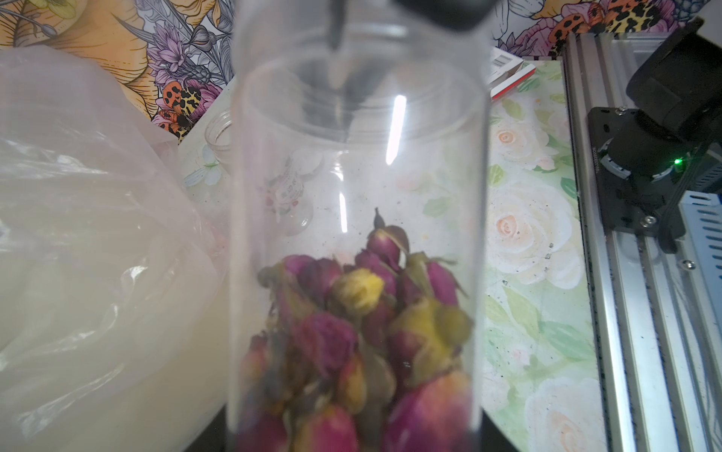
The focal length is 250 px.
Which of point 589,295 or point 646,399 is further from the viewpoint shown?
point 589,295

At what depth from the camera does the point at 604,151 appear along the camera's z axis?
13.29 inches

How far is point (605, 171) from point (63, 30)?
0.80 metres

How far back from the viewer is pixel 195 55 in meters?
0.57

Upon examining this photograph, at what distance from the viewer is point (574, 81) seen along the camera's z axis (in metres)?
0.43

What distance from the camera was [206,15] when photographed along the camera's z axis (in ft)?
1.91

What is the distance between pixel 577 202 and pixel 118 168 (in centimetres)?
45.6

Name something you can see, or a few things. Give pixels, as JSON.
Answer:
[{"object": "jar", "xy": [358, 234]}]

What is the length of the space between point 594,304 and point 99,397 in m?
0.41

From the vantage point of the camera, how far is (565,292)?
28.0 cm

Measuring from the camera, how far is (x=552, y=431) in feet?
0.74

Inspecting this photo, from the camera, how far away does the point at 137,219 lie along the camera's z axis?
0.12 m

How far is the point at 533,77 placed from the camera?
1.494 feet

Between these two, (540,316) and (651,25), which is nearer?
(540,316)

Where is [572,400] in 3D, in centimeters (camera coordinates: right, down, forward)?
(20.4, 15.8, 23.5)

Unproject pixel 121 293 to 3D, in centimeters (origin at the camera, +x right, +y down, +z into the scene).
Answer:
(-10.6, 3.2, 11.5)

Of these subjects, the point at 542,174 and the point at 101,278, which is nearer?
the point at 101,278

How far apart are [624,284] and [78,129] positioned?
46.5 centimetres
